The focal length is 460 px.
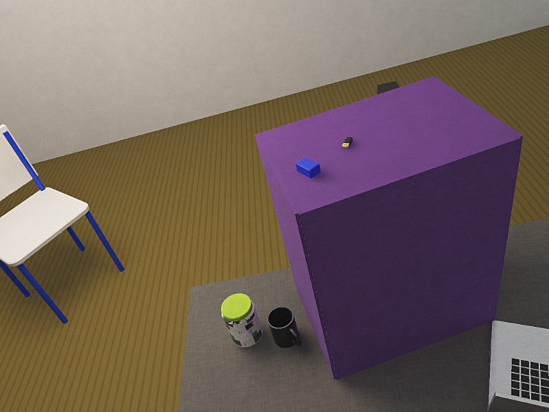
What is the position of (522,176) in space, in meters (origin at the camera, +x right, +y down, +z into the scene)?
(1.316, -0.158, 2.453)

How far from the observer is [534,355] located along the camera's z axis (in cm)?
105.2

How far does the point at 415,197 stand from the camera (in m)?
0.832

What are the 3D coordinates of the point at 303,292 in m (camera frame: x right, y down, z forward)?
(0.072, 0.212, 1.140)

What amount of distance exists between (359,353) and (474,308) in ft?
0.968

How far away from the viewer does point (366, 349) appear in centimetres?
107.5

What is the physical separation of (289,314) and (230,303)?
15.9 cm

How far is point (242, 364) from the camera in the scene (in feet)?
3.954

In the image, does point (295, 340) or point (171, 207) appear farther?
point (171, 207)

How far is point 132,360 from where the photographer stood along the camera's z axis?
206.5cm

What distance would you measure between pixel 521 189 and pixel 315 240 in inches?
77.46

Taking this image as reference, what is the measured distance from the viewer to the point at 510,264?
49.95 inches

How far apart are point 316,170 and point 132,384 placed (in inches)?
61.11

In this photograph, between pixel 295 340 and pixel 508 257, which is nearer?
pixel 295 340

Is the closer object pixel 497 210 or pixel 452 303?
pixel 497 210

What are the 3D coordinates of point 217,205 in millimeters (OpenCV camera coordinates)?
(-348, -2, 2810)

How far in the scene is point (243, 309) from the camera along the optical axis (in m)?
1.178

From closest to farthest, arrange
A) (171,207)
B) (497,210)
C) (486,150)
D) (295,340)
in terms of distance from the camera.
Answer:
(486,150) → (497,210) → (295,340) → (171,207)

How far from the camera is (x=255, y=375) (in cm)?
117.3

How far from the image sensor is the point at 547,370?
3.344 ft

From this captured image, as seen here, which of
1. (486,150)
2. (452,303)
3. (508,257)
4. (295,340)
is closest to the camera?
(486,150)

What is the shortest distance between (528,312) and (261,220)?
5.387ft

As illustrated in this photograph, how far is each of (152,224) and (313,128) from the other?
2012 millimetres
